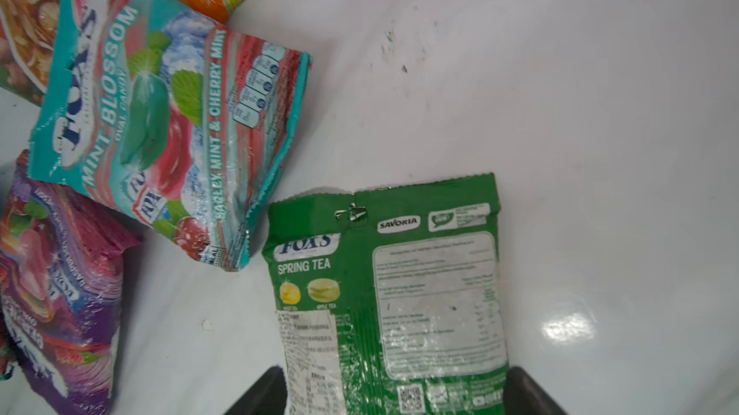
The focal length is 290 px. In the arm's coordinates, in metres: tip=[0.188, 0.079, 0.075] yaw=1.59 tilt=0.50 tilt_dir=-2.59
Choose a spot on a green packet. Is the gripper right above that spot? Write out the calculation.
Green packet: at (393, 288)
Where the gripper would land: (411, 332)
Offset right in the picture: about -0.010 m
Offset up in the picture: about 0.018 m
Picture right, in the arm's axes = (cos(yaw), sin(yaw)) = (cos(1.59), sin(1.59)) = (-0.019, 1.000)
Picture up, in the arm's axes = (-sin(yaw), cos(yaw)) = (-1.000, -0.019)
Move = offset right * picture right + offset up * picture up = -0.010 * (-0.019, 1.000) + 0.018 * (-1.000, -0.019) = (-0.018, -0.010) m
New position = tip + move = (0.188, 0.079) + (-0.018, -0.010) = (0.170, 0.069) m
Distance to move = sqrt((-0.018)^2 + (-0.010)^2) = 0.021 m
Lined up (within 0.02 m)? 0.021 >= 0.02, so no
